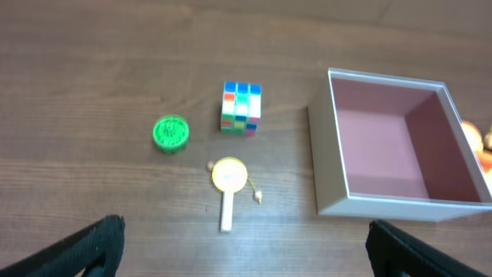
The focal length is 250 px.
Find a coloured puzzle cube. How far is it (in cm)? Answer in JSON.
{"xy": [241, 97], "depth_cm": 36.8}
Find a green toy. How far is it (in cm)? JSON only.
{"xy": [171, 129], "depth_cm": 36.6}
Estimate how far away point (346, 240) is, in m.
0.345
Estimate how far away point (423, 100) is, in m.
0.414
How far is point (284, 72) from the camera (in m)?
0.482
